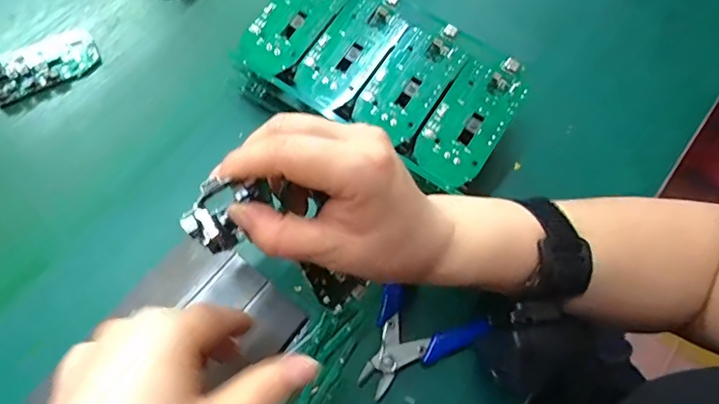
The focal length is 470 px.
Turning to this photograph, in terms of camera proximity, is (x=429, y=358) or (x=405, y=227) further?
(x=429, y=358)

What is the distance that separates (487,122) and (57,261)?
0.348 meters

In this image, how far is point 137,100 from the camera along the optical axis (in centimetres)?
37.1

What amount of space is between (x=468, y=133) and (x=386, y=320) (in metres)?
0.137

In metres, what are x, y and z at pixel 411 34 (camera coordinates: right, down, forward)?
(0.036, -0.119, 0.333)

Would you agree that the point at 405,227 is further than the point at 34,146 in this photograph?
No

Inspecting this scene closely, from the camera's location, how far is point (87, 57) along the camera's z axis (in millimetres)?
376

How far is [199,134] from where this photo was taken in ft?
1.252

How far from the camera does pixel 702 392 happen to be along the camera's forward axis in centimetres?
22.7

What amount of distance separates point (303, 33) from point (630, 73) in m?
0.603

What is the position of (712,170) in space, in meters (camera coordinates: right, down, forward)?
(0.698, -0.065, 0.994)

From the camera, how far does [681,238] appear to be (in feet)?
0.981

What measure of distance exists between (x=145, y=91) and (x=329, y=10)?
16.5 cm

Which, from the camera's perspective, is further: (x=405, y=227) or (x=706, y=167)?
(x=706, y=167)

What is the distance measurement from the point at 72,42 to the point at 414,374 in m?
0.378

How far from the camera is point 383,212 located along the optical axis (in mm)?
217

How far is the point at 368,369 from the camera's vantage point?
311mm

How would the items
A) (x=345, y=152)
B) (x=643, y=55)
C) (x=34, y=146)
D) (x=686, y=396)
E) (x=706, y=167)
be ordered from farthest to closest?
(x=706, y=167), (x=643, y=55), (x=34, y=146), (x=686, y=396), (x=345, y=152)

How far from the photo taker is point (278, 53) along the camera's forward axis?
0.325 metres

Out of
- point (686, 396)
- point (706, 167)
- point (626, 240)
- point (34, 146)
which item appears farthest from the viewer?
point (706, 167)

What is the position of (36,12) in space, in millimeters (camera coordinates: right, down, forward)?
(-283, -166, 385)

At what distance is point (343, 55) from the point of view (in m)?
0.328

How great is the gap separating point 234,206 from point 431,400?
0.190 meters
